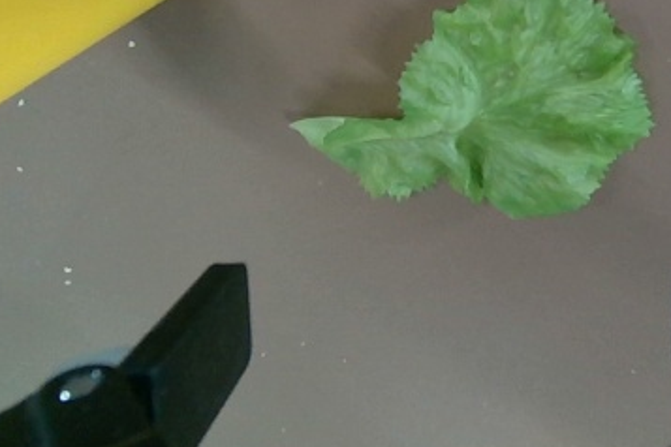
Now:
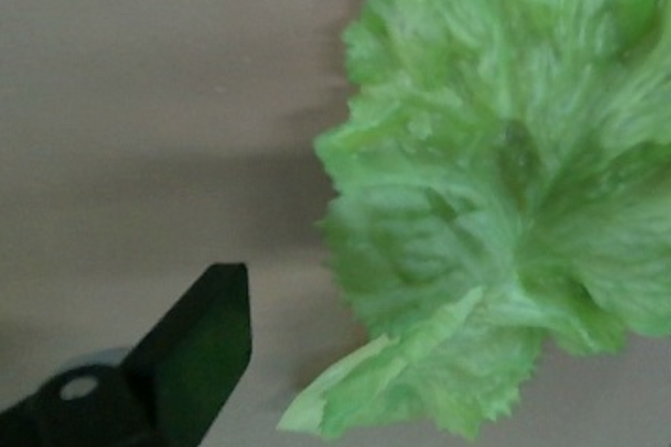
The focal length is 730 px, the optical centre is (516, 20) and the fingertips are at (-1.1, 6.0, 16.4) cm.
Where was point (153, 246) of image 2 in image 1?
[311, 3]
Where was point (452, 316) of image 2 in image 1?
[418, 130]
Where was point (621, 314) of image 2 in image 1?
[491, 185]
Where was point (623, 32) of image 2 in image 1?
[588, 63]
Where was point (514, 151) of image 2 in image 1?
[503, 78]
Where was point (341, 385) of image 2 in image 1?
[339, 128]
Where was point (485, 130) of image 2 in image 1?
[500, 60]
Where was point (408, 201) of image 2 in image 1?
[452, 64]
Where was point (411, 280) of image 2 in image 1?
[431, 97]
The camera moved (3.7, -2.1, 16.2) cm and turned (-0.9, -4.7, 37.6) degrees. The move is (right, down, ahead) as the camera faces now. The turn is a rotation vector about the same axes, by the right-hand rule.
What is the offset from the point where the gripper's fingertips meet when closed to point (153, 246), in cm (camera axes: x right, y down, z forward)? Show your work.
Match in image 1: (311, 3)
Lens distortion: small
Without the rotation = (311, 3) rotated by (0.9, 4.7, -37.6) degrees = (398, 100)
Disparity in x = 398 - 153 = 245 px
Pixels from centre = 398 - 516 = -118 px
Depth = (focal length * move right - pixels from centre * move ahead) / disparity = (730 * 3.7 - (-118) * 16.2) / 245 = (2701 - (-1911.6)) / 245 = 4612.6 / 245 = 18.8 cm
Right of the camera ≈ -9.5 cm
Down from the camera ≈ 5.9 cm
Offset = (right, down, depth) - fingertips = (-9.5, 5.9, 18.8) - (-1.1, 6.0, 16.4) = (-8.4, -0.1, 2.4) cm
Would closing now pinch that exact spot? no
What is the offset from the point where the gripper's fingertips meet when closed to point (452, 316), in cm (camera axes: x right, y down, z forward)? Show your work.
Match in image 1: (418, 130)
Lens distortion: small
Without the rotation = (418, 130) rotated by (0.9, 4.7, -37.6) degrees = (558, 137)
Disparity in y = 137 - 316 = -179 px
Pixels from centre = 137 - 20 = 117 px
Depth = (focal length * move down - pixels from centre * move ahead) / disparity = (730 * (-2.1) - 117 * 16.2) / (-179) = (-1533 - 1895.4) / (-179) = -3428.4 / (-179) = 19.2 cm
Right of the camera = (x - centre x) * depth / focal length = (452 - 516) * 19.2 / 730 = -1.7 cm
Down from the camera = (y - centre y) * depth / focal length = (316 - 20) * 19.2 / 730 = 7.8 cm
Offset = (right, down, depth) - fingertips = (-1.7, 7.8, 19.2) - (-1.1, 6.0, 16.4) = (-0.6, 1.8, 2.8) cm
Would closing now pinch that exact spot? no
